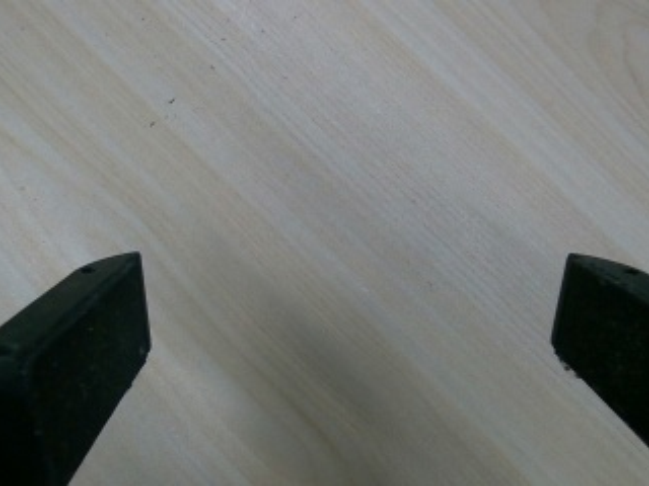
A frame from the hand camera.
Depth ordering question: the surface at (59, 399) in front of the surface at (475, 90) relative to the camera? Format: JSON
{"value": true}
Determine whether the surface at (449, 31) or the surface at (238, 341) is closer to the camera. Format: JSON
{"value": "surface at (238, 341)"}
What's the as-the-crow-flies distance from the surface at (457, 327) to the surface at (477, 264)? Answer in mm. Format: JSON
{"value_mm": 23}
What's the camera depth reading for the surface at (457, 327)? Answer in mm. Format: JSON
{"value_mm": 148}
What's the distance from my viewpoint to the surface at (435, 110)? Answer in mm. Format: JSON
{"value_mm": 158}
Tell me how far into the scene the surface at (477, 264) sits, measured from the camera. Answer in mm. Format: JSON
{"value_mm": 151}
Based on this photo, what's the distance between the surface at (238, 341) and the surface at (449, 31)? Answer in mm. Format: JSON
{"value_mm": 134}
